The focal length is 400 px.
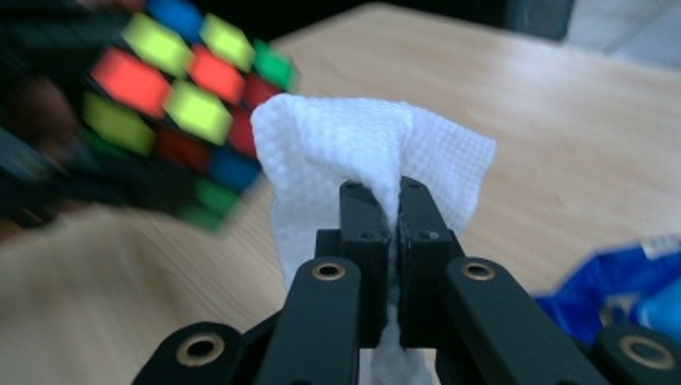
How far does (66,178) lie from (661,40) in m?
2.504

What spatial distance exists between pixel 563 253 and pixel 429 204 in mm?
190

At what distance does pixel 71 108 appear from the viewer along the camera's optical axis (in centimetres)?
18.0

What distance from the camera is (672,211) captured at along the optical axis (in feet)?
0.821

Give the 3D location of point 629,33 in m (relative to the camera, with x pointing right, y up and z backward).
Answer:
(1.470, 0.810, -1.951)

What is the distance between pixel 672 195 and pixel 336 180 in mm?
275

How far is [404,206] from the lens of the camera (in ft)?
0.291

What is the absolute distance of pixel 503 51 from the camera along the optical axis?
1.472 ft

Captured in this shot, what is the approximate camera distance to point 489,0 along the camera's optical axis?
126.4 cm

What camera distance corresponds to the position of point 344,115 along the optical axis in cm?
10.5

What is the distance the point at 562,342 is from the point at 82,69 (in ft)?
0.641

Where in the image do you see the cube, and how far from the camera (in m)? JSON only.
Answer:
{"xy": [182, 104], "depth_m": 0.135}

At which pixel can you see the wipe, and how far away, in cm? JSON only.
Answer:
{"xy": [364, 153], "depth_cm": 9.6}

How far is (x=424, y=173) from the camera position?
0.126 m

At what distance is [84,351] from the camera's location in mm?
224

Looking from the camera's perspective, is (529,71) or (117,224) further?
(529,71)

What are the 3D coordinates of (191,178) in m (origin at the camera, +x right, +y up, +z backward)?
(-0.051, 0.005, -0.136)

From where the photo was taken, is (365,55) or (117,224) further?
(365,55)

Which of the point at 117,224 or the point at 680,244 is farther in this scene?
the point at 117,224
